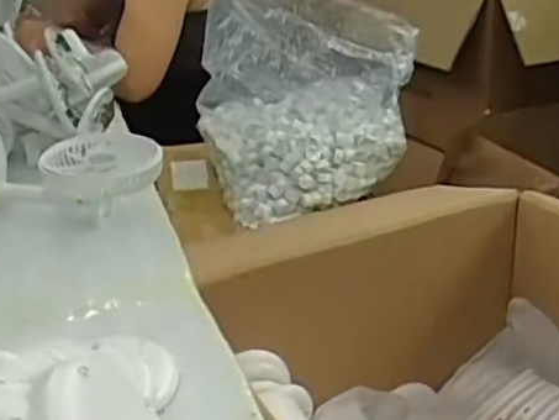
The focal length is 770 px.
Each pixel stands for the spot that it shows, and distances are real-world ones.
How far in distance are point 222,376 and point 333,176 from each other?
1.566 ft

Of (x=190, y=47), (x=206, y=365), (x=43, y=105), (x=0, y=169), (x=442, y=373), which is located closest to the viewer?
(x=206, y=365)

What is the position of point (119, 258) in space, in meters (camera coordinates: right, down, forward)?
(-0.170, 0.052, 0.819)

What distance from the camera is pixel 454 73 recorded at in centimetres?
150.5

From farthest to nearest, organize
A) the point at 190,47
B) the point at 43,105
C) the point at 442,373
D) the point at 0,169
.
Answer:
the point at 190,47, the point at 442,373, the point at 43,105, the point at 0,169

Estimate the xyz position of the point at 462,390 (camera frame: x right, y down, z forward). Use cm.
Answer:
(23.7, 23.4, 99.0)

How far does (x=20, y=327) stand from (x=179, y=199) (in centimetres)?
48.1

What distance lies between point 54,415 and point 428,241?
571 mm

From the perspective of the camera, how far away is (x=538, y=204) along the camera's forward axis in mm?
931

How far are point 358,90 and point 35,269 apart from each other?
0.576m

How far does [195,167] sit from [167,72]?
1.406ft

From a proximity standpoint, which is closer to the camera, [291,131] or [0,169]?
[0,169]

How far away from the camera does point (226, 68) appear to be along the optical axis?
1.246 m

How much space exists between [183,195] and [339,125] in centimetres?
28.7

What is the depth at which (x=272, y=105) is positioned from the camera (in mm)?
1229

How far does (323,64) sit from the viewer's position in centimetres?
120.0

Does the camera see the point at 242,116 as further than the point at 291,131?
Yes

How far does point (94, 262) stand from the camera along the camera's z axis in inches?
31.98

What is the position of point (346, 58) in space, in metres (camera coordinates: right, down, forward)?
(0.102, -0.231, 1.171)

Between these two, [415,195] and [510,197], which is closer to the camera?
[510,197]

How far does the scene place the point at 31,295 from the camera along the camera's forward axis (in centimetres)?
75.3

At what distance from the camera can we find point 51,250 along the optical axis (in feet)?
2.737

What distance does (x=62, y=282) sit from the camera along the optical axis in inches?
30.54
